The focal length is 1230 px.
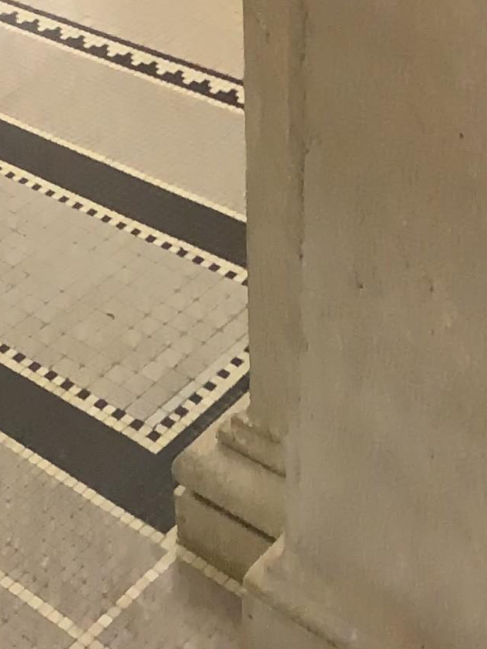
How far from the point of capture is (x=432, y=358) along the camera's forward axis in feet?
3.73

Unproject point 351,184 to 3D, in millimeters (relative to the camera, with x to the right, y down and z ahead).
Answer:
(94, -122, 1085)

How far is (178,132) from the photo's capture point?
8.84 ft

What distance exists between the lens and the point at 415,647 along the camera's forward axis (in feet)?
4.57

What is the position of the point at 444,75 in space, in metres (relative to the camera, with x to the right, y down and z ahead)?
(0.15, -0.19, 0.96)

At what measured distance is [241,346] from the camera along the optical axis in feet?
6.85

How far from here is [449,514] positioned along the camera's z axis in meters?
1.25

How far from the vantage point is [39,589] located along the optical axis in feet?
5.78

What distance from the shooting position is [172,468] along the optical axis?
6.20 ft

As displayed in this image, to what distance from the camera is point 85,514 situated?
73.9 inches

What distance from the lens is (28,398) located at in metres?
2.06
